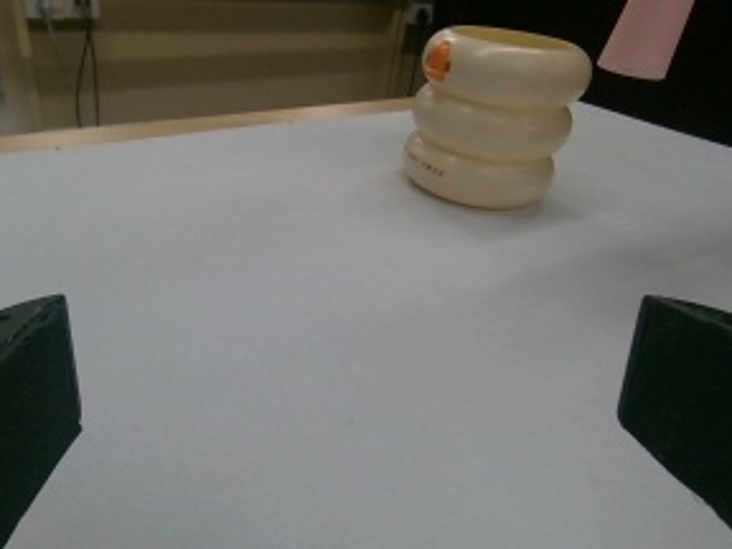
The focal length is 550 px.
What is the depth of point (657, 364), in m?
0.087
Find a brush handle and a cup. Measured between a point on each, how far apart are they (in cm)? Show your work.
Brush handle: pixel (644, 34), depth ≈ 25.8 cm
Cup: pixel (494, 115), depth ≈ 33.2 cm
Gap in the image plane ≈ 4.6 cm
Depth gap = 33.2 − 25.8 = 7.4 cm
Straight-line distance = √(gap in the image plane² + depth gap²) = √(4.6² + 7.4²) = 8.7 cm
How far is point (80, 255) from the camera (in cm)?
27.7
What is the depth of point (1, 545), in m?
0.069
